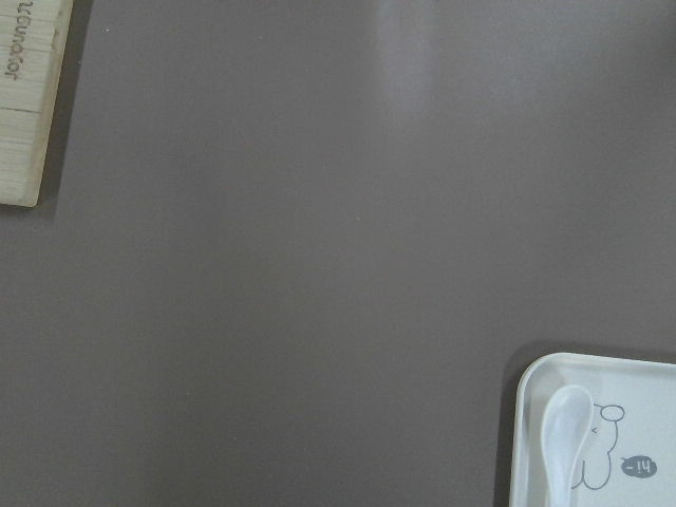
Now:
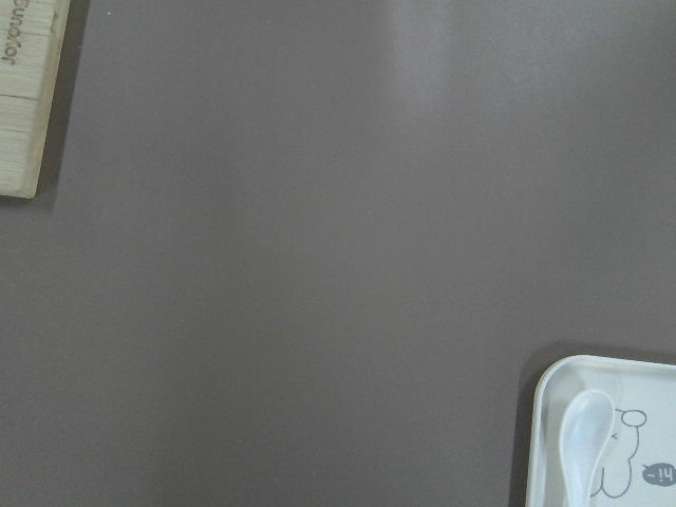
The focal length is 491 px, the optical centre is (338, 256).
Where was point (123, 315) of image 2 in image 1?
[121, 318]
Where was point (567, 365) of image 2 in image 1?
[548, 363]
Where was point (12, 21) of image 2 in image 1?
[14, 38]
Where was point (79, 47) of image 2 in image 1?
[79, 61]
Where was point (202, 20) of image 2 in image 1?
[196, 36]
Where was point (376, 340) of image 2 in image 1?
[365, 340]
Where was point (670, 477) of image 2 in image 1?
[647, 469]
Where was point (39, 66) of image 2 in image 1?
[40, 80]
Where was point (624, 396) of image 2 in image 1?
[603, 392]
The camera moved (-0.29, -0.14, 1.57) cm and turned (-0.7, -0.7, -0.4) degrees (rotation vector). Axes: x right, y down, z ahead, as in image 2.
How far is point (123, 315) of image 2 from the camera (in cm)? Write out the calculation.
Match in image 1: (121, 318)
Lens distortion: small
Without the rotation = (121, 318) rotated by (0.7, 0.7, 0.4) degrees = (128, 310)
Shift in x = 128 − 123 = 5 px, too small to triangulate
Estimated depth ≈ 33.3 cm
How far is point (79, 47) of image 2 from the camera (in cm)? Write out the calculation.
Match in image 1: (79, 61)
Lens distortion: small
Without the rotation = (79, 61) rotated by (0.7, 0.7, 0.4) degrees = (87, 53)
Shift in x = 87 − 79 = 8 px, too small to triangulate
Estimated depth ≈ 34.6 cm
